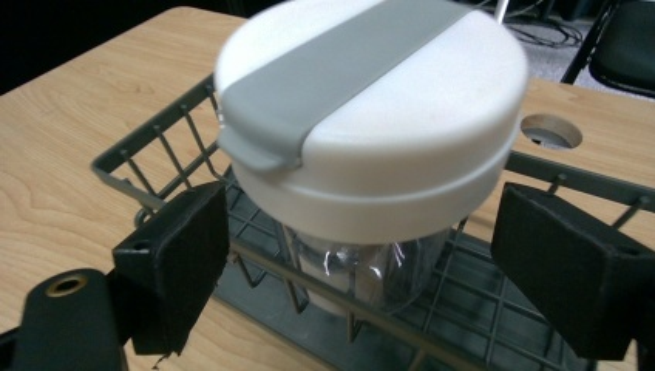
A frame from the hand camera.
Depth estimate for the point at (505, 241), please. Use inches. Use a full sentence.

Looking through the camera, the point at (505, 241) is about 3.4 inches away.

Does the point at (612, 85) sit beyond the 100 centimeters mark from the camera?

No

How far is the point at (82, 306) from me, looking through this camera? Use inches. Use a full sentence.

The camera is separated from the point at (82, 306) by 2.1 inches.

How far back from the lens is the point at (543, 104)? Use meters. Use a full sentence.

The camera is separated from the point at (543, 104) by 0.321 meters.

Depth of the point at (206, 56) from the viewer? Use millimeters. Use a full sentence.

Looking through the camera, the point at (206, 56) is about 417 millimeters away.

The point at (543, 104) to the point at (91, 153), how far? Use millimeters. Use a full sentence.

The Euclidean distance from the point at (543, 104) to the point at (91, 153) measures 429 millimeters.

